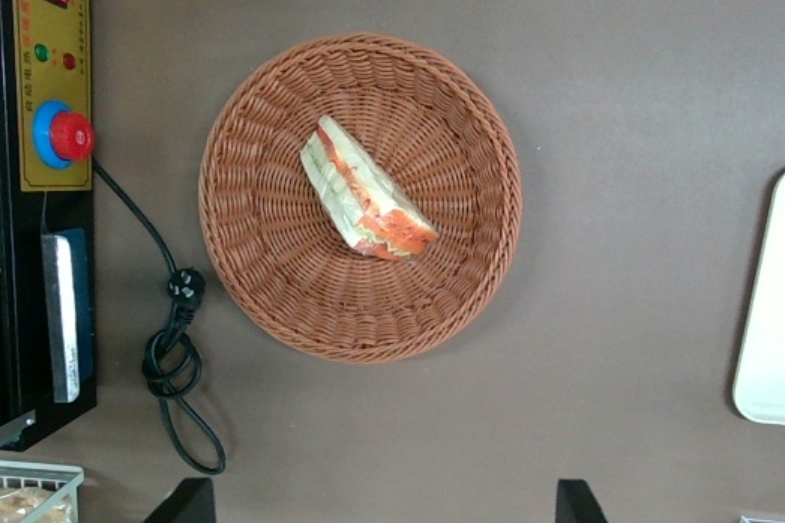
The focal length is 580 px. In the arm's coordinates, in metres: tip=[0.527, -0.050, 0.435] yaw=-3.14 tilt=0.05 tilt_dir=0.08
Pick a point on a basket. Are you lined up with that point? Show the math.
Basket: pixel (273, 271)
Spot straight below the gripper: (438, 283)
Offset right in the picture ≈ -0.163 m
Offset up in the picture ≈ 0.013 m
Picture right, in the arm's axes = (cos(yaw), sin(yaw)) = (cos(-3.14), sin(-3.14)) = (-1.000, -0.002)
Picture up, in the arm's axes = (-sin(yaw), cos(yaw)) = (0.002, -1.000)
Move = offset right × picture right + offset up × picture up = -0.163 × (-1.000, -0.002) + 0.013 × (0.002, -1.000) = (0.163, -0.013) m
Goal = tip + move = (0.527, -0.050) + (0.163, -0.013) = (0.690, -0.063) m
Length of the move = √(0.163² + (-0.013)²) = 0.164 m
Lined up (within 0.02 m)? 0.164 ≥ 0.02, so no
